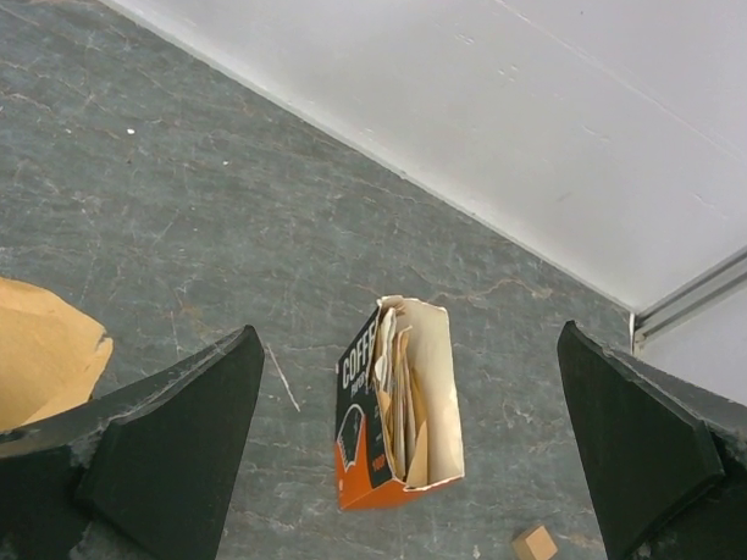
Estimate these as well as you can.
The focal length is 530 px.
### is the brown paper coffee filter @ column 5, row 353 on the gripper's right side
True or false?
False.

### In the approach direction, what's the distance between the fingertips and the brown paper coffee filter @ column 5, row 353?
4.3 centimeters.

